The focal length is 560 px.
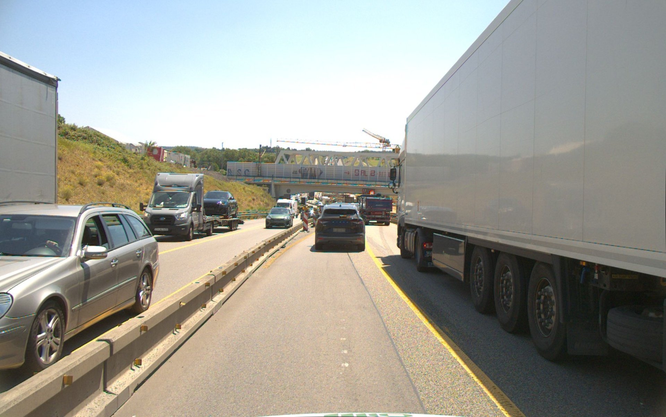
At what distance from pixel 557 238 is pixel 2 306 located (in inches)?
199

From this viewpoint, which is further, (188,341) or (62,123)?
(62,123)

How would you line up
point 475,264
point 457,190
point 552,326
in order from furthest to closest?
point 457,190 > point 475,264 > point 552,326

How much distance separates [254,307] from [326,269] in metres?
5.56

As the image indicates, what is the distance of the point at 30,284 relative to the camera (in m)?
5.24

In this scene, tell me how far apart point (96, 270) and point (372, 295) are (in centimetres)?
491

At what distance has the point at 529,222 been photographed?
618 centimetres

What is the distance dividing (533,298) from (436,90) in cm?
632

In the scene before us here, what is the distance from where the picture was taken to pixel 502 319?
25.7 feet

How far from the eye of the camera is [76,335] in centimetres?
562

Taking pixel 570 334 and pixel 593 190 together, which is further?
pixel 570 334

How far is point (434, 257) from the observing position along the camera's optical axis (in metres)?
12.8

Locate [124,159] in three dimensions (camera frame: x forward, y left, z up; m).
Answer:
(55.03, 21.07, 4.26)

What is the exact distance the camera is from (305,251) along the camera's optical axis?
19762 mm

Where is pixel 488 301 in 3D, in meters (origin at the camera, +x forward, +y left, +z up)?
(8.00, -2.15, -1.30)

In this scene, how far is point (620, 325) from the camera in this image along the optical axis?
4.78 m

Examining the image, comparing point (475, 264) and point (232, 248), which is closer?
point (475, 264)

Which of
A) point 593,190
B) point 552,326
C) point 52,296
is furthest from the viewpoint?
point 552,326

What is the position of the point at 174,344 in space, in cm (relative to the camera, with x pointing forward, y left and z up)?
(576, 168, -137)

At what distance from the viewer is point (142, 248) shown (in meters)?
7.67

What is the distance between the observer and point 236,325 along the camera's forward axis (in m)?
7.30

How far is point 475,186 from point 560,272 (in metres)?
3.02

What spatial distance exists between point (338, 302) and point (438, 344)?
303cm
